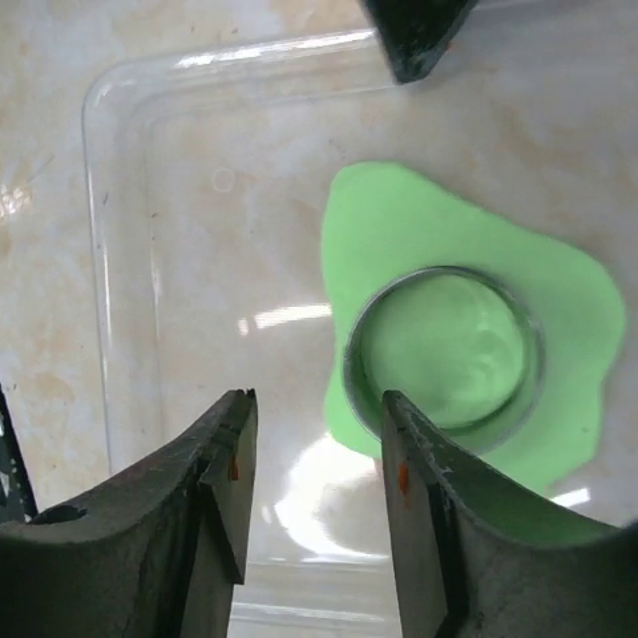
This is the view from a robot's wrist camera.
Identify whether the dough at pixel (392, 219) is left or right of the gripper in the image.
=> right
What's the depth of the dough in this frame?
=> 24.0 cm
